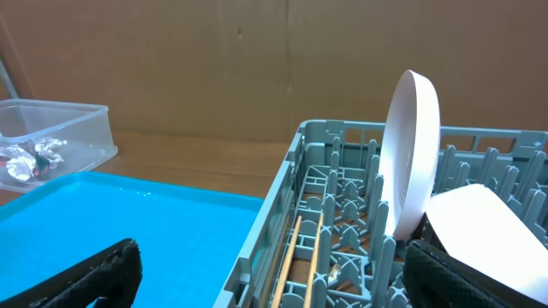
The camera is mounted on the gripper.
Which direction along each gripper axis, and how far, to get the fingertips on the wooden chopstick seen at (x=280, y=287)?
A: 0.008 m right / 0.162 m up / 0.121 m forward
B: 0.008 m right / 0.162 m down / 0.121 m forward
B: 0.008 m right / 0.162 m down / 0.121 m forward

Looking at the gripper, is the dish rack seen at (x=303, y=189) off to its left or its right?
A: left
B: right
B: right

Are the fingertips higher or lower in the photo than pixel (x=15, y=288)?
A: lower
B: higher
B: higher

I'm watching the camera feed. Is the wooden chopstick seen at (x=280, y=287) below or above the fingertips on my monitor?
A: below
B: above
A: below

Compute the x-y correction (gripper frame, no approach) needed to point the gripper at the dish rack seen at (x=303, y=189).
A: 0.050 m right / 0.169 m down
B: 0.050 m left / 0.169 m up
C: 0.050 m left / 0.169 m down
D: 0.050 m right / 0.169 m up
A: 0.050 m right / 0.169 m down

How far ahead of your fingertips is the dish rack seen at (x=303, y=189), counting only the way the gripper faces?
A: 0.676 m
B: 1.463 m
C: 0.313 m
C: 0.313 m

